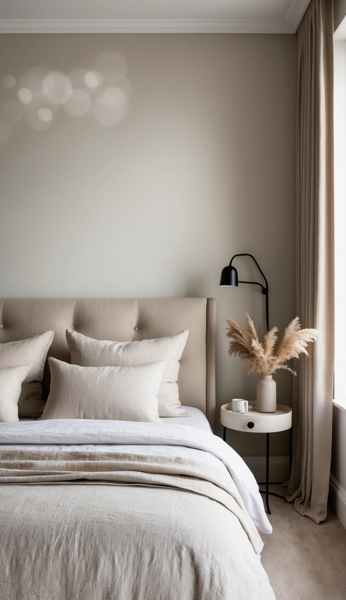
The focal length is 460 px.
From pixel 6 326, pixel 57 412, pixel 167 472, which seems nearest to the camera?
pixel 167 472

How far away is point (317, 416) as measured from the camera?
7.98 ft

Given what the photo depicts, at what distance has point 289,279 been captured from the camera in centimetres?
294

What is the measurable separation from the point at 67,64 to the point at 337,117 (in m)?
1.70

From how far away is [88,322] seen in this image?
9.11 feet

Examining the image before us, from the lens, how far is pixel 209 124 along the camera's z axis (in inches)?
116

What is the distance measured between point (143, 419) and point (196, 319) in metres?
0.80

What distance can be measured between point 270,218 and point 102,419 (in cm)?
163

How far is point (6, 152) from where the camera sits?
2953mm

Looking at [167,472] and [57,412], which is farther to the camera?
[57,412]

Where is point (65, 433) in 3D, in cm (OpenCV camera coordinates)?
(-41, 50, 173)

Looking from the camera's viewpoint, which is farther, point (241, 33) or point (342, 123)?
point (241, 33)

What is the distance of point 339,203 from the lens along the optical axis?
97.7 inches

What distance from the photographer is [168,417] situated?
2457 millimetres

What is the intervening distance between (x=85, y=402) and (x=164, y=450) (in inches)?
27.1

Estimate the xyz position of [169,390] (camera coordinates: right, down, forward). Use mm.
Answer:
(-21, 497, 2543)

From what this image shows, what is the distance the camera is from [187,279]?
9.66 feet

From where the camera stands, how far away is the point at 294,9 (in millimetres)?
2740

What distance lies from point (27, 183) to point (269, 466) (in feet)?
7.77

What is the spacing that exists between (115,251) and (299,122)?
1.38m

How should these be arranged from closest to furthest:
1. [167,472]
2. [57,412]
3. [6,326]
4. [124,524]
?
[124,524] → [167,472] → [57,412] → [6,326]

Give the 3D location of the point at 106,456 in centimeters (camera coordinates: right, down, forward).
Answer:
(-22, 53, 155)

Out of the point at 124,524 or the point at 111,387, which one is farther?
the point at 111,387
